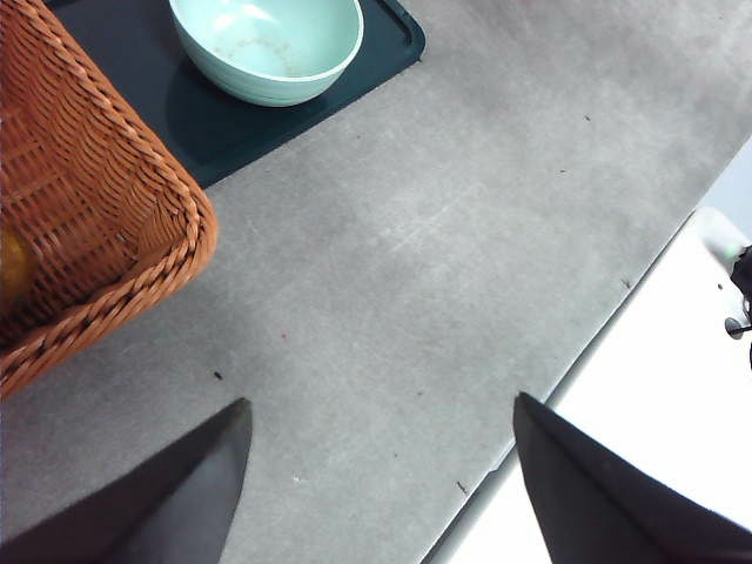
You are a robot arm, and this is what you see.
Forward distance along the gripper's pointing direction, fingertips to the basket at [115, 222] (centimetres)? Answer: 18 cm
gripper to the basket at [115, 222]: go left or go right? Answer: left
